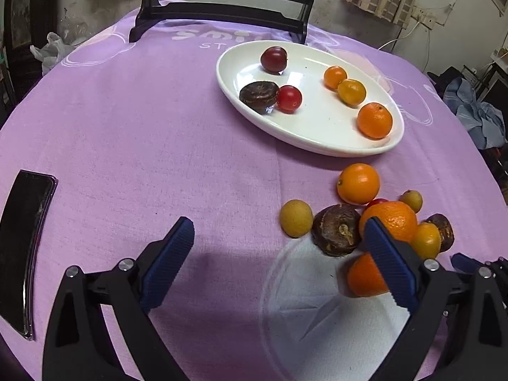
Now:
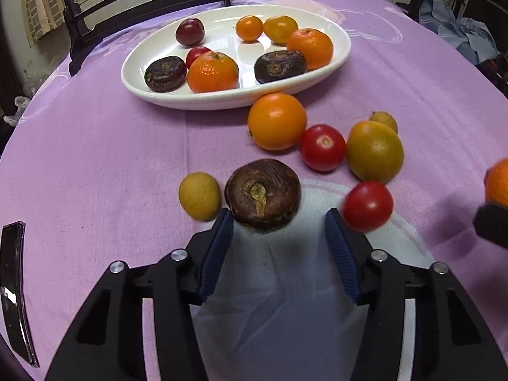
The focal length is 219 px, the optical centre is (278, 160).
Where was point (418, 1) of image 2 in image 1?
[448, 77]
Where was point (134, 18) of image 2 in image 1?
[210, 14]
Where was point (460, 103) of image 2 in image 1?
[463, 189]
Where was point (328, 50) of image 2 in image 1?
[389, 128]
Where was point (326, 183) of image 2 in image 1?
hidden
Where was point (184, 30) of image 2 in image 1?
[271, 56]
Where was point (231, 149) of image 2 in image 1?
[314, 186]
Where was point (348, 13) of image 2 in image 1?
[395, 84]
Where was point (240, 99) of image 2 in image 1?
[335, 153]
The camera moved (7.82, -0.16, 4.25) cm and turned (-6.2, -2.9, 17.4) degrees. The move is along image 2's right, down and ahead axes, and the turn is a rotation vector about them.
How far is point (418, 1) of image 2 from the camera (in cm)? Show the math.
Same point in image 1: (448, 77)
Lens distortion: too large to triangulate
Estimated depth ≈ 71.4 cm
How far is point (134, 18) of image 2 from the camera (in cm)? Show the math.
Same point in image 1: (210, 14)
Lens distortion: too large to triangulate
Estimated depth ≈ 30.1 cm
